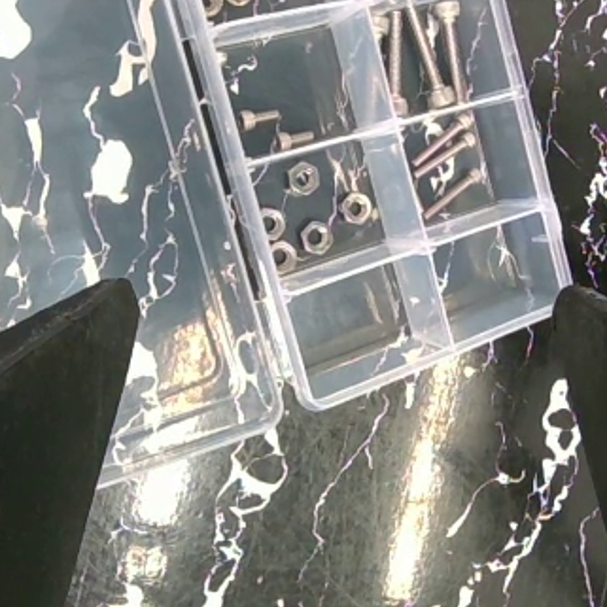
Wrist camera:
1. Figure out whether the small screw @ 471,176 lies left or right of the hand. Reply in plain English.
Relative to the gripper, the small screw @ 471,176 is on the right.
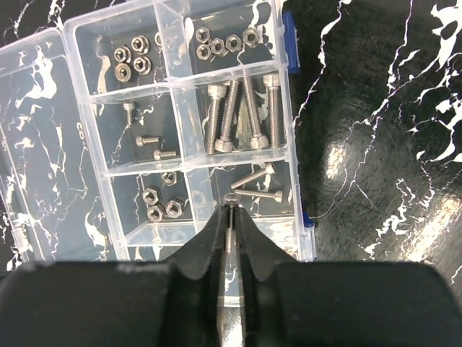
2. Figure out whether the lid @ 48,188 lies left or right of the hand. Reply in plain English.
Relative to the gripper, the lid @ 48,188 is on the left.
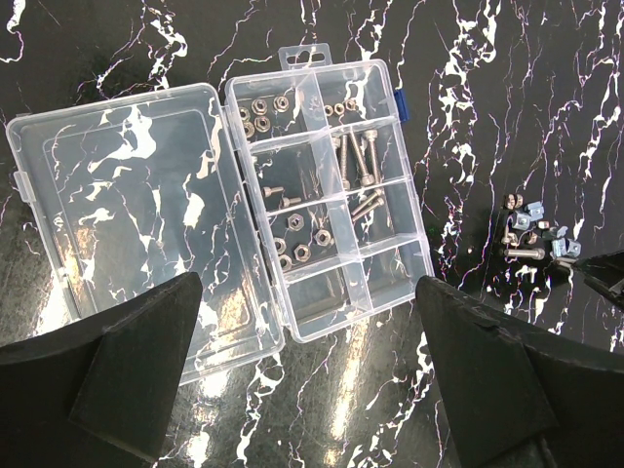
3. Figure out whether the short screw @ 380,202 lies left or right of the hand. Reply in plain English.
Relative to the gripper, the short screw @ 380,202 is on the right.
